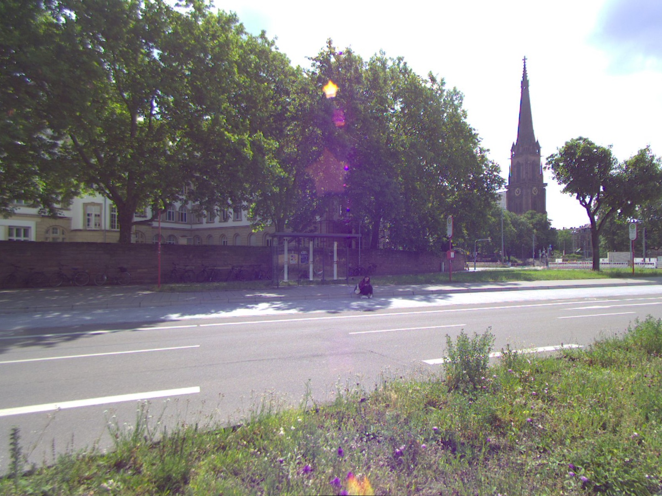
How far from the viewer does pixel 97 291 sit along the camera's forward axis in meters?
16.9

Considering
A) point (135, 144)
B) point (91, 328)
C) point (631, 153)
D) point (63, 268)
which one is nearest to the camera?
point (91, 328)

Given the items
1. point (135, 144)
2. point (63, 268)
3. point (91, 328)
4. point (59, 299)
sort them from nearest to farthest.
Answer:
1. point (91, 328)
2. point (59, 299)
3. point (135, 144)
4. point (63, 268)

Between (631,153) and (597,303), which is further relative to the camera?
(631,153)

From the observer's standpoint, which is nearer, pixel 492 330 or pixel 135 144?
pixel 492 330

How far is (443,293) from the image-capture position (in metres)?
17.6

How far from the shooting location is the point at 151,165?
1893 centimetres

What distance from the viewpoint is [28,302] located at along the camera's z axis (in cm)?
1380

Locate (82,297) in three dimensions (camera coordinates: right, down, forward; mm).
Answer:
(-8898, 1717, 15016)

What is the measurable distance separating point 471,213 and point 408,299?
101ft

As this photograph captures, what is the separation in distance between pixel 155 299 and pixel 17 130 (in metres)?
7.29

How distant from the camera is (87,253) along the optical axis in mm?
21882

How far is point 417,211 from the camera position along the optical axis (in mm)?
39711

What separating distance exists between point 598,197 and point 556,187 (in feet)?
11.3

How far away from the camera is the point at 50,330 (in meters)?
9.81

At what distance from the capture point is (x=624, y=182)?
3100 centimetres

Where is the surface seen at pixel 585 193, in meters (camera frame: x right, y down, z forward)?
(22.21, -4.56, 34.58)

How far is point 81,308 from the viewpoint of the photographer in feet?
45.0

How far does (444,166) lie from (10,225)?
153ft

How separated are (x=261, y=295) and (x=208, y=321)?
535cm

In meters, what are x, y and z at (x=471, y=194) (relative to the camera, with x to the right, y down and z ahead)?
(14.69, -5.35, 42.02)

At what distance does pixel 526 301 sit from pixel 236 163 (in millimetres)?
13673

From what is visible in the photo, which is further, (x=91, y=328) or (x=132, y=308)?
(x=132, y=308)
